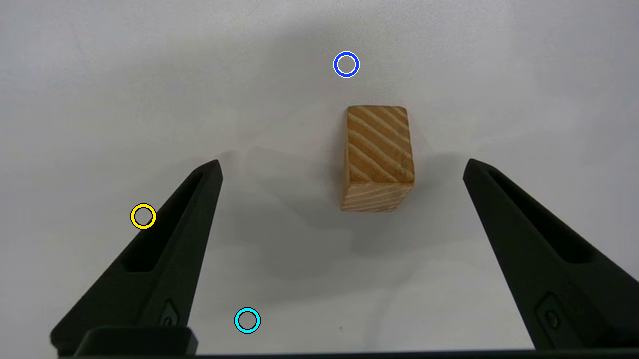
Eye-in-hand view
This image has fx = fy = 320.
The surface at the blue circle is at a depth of 12.7 centimeters.
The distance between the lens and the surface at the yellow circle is 14.7 centimeters.
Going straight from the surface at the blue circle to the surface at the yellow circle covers 11.2 centimeters.
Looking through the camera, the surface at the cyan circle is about 17.1 centimeters away.
